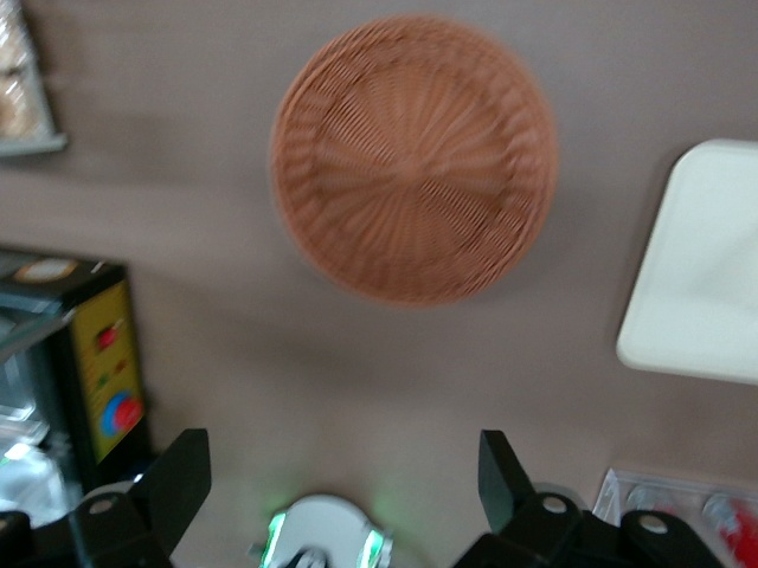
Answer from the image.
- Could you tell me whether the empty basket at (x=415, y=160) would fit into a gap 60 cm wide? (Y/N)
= Y.
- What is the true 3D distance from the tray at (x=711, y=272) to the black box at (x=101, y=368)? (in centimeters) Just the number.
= 75.1
